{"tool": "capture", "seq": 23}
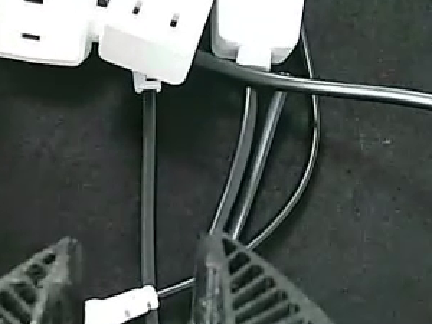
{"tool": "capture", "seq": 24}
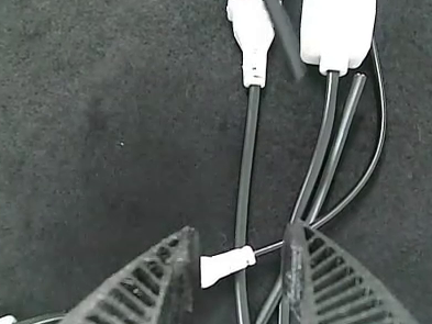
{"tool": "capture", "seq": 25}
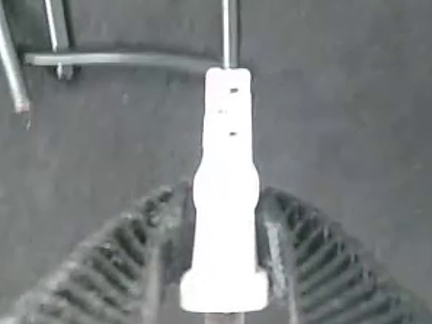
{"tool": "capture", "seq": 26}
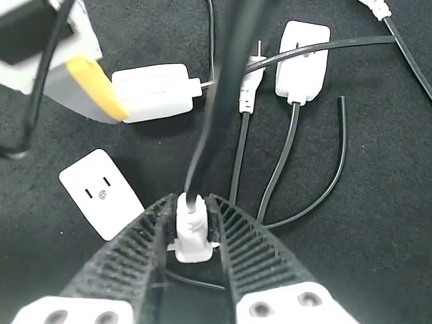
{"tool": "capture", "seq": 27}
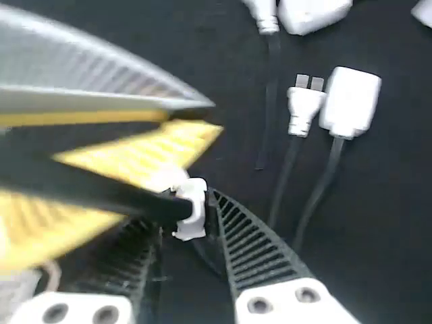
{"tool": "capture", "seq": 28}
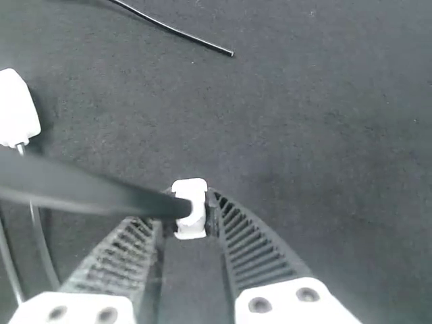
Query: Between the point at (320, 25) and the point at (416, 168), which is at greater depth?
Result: The point at (320, 25), by depth.
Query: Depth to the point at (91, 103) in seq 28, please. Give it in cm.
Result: 23.1 cm or so.
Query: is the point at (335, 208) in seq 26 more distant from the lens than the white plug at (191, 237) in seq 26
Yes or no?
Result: Yes
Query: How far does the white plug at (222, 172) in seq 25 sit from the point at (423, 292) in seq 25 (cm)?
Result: Looks like 11.2 cm.
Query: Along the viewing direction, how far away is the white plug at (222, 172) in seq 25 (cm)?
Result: Close to 13.2 cm.
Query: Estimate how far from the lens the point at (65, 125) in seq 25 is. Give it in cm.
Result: The camera is 19.8 cm from the point at (65, 125) in seq 25.
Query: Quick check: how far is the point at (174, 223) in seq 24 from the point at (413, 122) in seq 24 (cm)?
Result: It comes to 11.2 cm.
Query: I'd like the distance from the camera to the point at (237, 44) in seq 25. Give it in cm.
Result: It's 19.2 cm away.
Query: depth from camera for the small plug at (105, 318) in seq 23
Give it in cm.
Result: 19.1 cm.
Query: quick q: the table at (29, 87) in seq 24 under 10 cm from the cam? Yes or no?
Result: No
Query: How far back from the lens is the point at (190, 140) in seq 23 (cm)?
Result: 22.6 cm.
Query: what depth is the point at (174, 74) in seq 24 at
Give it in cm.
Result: I'd say 22.3 cm.
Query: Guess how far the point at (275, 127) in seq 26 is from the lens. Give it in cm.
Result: About 21.0 cm from the camera.
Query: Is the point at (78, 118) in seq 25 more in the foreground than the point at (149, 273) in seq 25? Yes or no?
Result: No
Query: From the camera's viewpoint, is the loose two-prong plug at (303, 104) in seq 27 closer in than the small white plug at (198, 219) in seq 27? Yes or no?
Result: No
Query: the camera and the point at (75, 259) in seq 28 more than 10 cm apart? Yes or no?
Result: Yes
